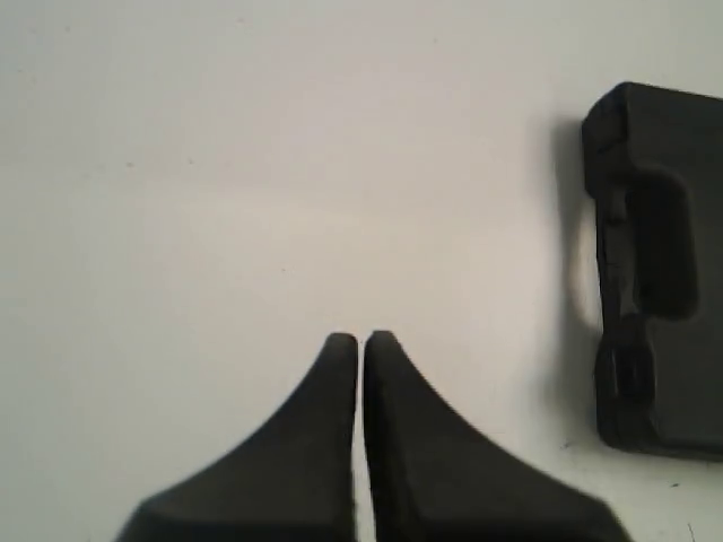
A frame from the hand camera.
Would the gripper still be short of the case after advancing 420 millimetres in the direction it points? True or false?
false
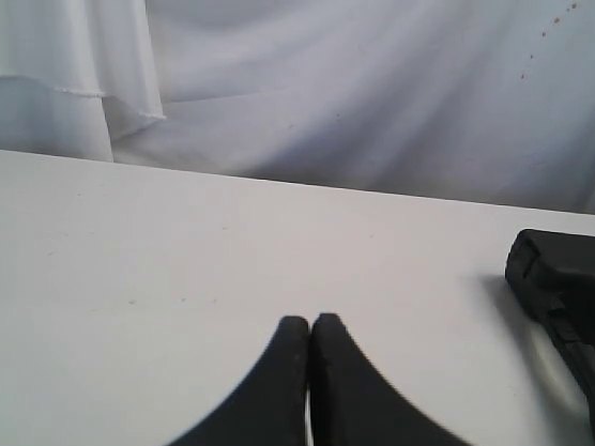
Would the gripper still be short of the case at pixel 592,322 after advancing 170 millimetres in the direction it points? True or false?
true
